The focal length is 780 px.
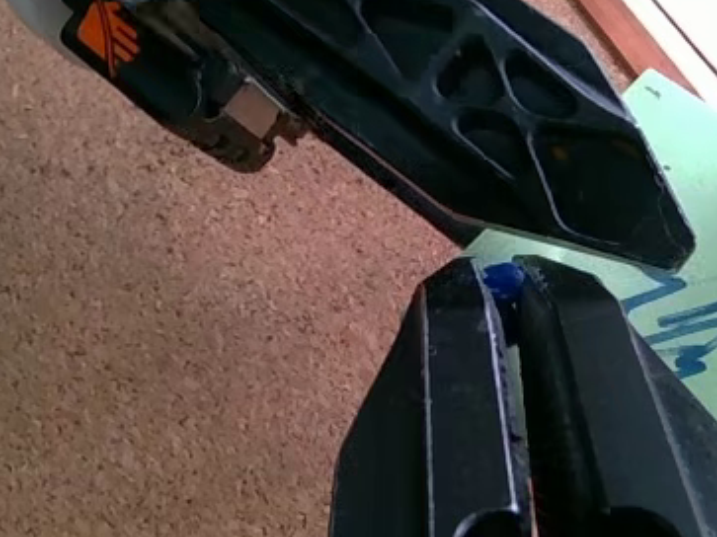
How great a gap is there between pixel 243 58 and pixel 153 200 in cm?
11.1

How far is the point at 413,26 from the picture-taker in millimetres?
105

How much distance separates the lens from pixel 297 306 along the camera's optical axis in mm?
200

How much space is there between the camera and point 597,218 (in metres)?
0.099

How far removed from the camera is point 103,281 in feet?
0.649

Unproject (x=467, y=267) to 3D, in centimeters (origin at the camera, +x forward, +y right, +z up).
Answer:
(8.7, 1.2, 0.0)

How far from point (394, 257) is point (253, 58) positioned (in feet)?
0.362

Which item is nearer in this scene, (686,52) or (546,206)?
(546,206)

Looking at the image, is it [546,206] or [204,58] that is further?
[204,58]

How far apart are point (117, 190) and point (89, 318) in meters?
0.040

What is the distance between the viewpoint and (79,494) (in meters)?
0.168

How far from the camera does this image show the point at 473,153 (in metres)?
0.098

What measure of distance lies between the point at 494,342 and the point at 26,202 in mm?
168

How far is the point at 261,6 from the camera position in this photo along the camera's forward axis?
0.107 meters

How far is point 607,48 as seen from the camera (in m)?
0.272

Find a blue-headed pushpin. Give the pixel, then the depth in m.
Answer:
(492, 283), 0.086 m

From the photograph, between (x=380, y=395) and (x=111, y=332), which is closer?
(x=380, y=395)

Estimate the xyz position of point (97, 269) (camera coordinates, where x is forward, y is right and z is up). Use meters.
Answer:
(0.199, -0.065, 0.000)
